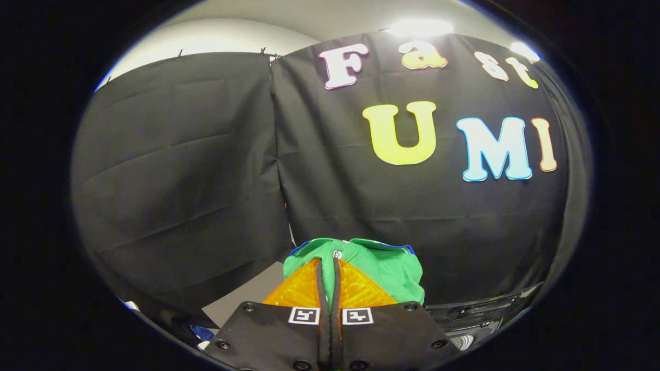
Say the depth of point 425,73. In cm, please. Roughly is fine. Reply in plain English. The distance between the lens and point 425,73 is 54 cm.
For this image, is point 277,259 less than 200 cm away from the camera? yes
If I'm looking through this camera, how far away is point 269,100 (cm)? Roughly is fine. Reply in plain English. Point 269,100 has a depth from the camera of 84 cm.
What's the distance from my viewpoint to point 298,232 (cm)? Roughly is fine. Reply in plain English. Point 298,232 has a depth from the camera of 93 cm.
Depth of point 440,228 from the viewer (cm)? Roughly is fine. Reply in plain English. The z-distance from the camera to point 440,228 is 65 cm.
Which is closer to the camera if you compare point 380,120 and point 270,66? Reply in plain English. Checking point 380,120 against point 270,66, the one with less depth is point 380,120.
